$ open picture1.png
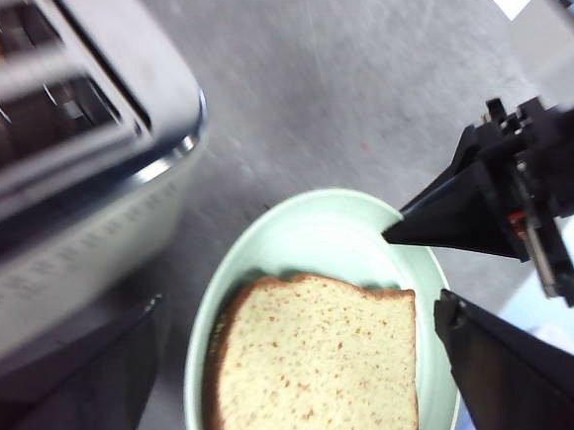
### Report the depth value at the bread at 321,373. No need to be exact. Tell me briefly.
Somewhere near 241 mm.

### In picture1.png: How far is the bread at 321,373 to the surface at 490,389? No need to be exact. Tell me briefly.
Around 149 mm.

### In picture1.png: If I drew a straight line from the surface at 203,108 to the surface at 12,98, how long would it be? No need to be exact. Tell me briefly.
Around 98 mm.

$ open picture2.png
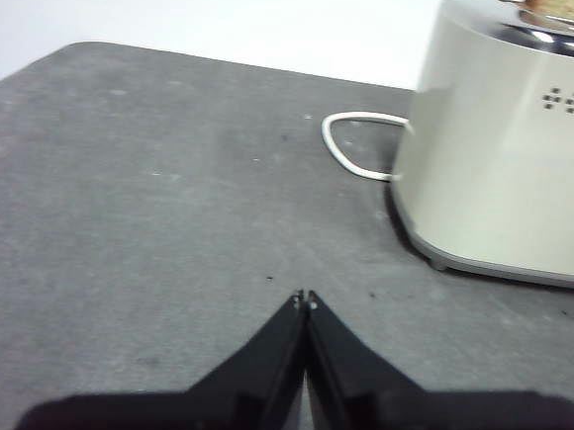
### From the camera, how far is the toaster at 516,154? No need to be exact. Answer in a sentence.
The toaster at 516,154 sits about 280 mm away.

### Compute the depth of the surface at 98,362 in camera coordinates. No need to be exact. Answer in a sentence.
It's roughly 247 mm from the lens.

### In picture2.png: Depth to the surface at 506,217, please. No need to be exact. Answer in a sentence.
Its depth is about 304 mm.

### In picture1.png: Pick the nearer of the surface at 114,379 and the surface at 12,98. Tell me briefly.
The surface at 114,379, I think.

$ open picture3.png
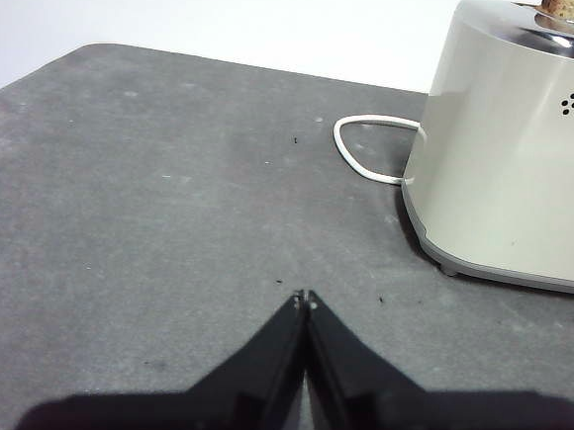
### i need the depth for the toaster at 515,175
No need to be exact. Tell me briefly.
283 mm from the camera.

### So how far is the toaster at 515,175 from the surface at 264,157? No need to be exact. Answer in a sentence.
That's roughly 260 mm.

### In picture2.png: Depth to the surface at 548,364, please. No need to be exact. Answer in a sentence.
I'd say 284 mm.

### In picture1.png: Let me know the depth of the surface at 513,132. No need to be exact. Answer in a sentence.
That's 235 mm.

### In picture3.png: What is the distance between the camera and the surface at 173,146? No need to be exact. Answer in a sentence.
I'd say 471 mm.

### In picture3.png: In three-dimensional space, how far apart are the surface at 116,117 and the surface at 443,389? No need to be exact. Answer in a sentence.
I get 428 mm.

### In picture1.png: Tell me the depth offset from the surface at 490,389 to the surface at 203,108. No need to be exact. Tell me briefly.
Roughly 173 mm farther from the camera.

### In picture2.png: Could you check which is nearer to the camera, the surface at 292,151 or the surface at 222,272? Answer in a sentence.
The surface at 222,272 is nearer.

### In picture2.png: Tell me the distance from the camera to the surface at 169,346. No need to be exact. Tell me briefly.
261 mm, roughly.

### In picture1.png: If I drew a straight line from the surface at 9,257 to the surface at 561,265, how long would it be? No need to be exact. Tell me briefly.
Just about 250 mm.

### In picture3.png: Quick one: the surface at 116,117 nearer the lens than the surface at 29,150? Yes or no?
No

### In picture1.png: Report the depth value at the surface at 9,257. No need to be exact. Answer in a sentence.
That's 209 mm.

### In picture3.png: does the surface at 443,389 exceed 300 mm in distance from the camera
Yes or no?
No

